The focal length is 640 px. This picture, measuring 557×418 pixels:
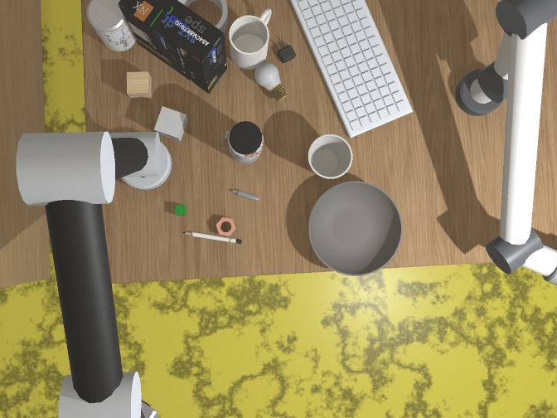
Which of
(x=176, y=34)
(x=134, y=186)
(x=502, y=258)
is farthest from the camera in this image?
(x=134, y=186)

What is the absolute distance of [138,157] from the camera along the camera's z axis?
0.924 metres

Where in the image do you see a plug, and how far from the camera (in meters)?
[286, 53], 1.200 meters

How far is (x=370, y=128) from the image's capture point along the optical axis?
1203 millimetres

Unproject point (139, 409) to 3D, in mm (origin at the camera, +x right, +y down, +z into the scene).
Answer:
(-168, 242, 775)

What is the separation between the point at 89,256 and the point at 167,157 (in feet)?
1.696

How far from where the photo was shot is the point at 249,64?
3.853 ft

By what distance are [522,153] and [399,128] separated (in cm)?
27.6

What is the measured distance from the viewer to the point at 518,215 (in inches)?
41.35

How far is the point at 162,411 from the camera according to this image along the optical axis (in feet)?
5.971

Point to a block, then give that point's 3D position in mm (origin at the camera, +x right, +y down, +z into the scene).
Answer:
[138, 85], at (-252, -224, 1158)

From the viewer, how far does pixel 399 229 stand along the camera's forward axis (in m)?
1.170

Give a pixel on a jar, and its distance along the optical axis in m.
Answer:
[245, 142], 1.084 m

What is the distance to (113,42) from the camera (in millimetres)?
1142

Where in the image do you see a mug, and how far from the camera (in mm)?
(249, 40), 1210 mm

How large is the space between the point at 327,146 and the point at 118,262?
0.440 meters

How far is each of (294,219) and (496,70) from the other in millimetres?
434

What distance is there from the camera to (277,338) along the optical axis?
1849mm

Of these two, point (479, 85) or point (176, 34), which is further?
point (479, 85)

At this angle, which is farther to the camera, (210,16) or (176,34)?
(210,16)

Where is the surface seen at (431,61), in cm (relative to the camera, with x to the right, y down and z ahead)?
(29.3, -28.2, 123.1)
